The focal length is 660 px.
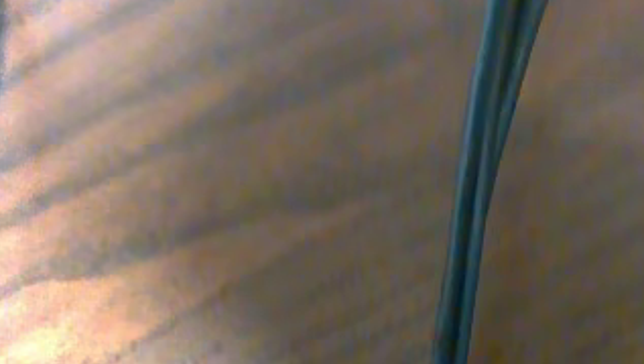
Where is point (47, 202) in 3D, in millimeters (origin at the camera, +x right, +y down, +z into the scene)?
(-56, 5, 147)

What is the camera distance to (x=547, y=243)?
0.337 feet

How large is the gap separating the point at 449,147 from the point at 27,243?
0.299 ft

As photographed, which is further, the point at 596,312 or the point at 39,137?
the point at 39,137

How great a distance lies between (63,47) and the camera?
0.502 ft

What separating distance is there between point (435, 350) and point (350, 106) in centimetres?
4.7

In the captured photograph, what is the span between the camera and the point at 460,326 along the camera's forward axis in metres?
0.103

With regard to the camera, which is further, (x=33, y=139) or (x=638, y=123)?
(x=33, y=139)

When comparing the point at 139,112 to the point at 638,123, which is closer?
the point at 638,123

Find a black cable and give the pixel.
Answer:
(486, 151)

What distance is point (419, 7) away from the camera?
12.1 cm

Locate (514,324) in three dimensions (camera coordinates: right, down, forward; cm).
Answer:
(3.1, 2.3, 10.2)

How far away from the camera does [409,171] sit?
115mm

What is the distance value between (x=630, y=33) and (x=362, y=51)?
47 mm

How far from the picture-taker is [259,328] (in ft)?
0.397

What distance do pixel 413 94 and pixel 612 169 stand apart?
0.121 feet

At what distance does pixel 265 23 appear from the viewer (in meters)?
0.133

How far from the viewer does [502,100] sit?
10.9cm
